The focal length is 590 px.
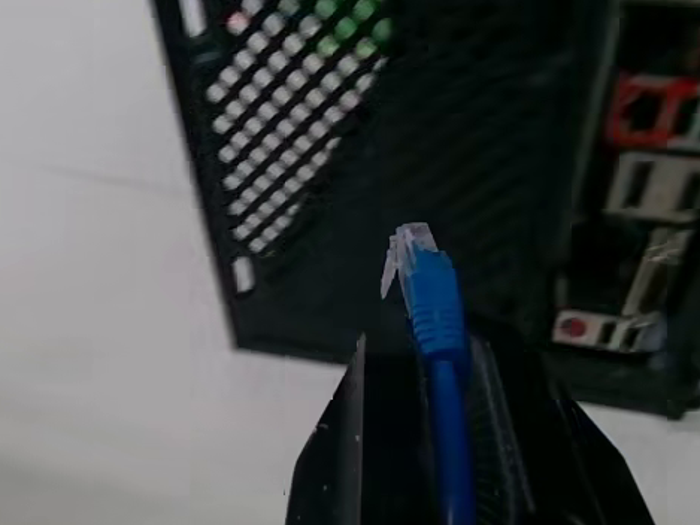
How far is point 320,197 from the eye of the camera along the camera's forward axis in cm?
21.6

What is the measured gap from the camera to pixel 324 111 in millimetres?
196

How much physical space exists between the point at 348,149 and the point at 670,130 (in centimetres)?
10.0

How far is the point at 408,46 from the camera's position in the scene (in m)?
0.175

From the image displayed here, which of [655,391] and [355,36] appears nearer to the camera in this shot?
[355,36]

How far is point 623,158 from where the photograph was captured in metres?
0.179

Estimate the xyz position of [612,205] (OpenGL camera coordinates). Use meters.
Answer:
(0.086, 0.019, -0.190)

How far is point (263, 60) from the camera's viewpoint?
0.623 feet

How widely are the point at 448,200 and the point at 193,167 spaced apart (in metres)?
0.094

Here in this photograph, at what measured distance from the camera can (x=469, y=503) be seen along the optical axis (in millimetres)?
63

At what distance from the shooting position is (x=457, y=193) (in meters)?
0.201

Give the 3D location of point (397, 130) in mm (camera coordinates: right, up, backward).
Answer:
(16, 43, -193)

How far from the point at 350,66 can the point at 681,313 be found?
0.486 feet

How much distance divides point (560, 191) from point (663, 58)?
0.049 meters

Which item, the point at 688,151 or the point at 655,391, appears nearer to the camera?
the point at 688,151

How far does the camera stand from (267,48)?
18.7 cm
